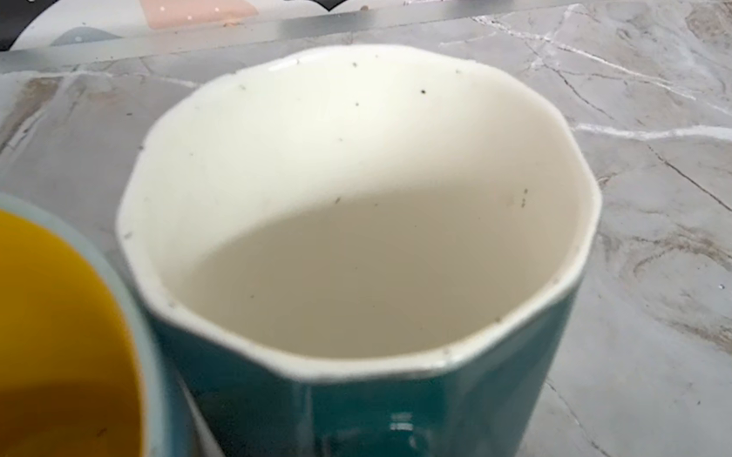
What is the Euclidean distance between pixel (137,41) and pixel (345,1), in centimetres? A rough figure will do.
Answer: 11
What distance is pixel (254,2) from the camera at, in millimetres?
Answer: 312
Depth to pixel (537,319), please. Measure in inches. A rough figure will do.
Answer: 3
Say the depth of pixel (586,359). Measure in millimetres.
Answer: 217
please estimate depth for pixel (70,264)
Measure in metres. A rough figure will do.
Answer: 0.10
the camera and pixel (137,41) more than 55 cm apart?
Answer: nope
